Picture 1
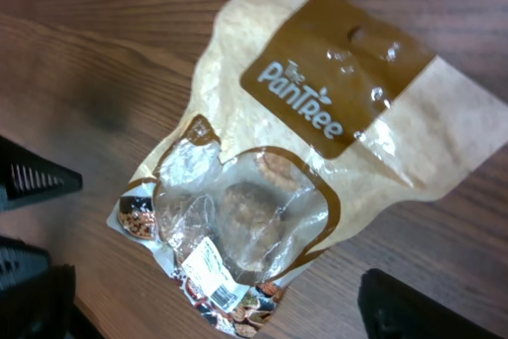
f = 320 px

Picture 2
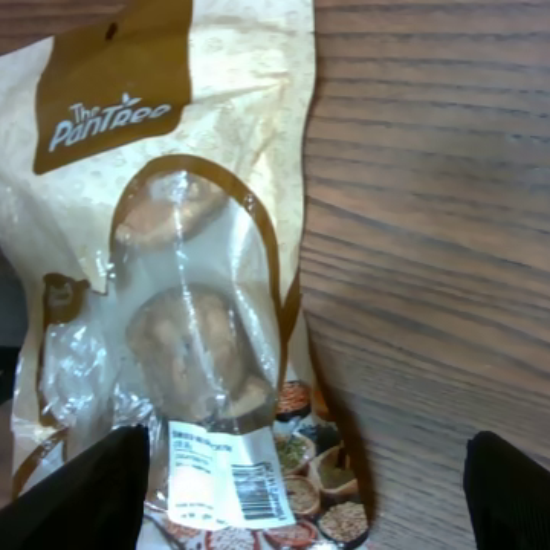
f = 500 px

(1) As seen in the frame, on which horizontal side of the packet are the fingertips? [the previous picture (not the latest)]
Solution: Left
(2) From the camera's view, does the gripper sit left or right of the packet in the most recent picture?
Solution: Right
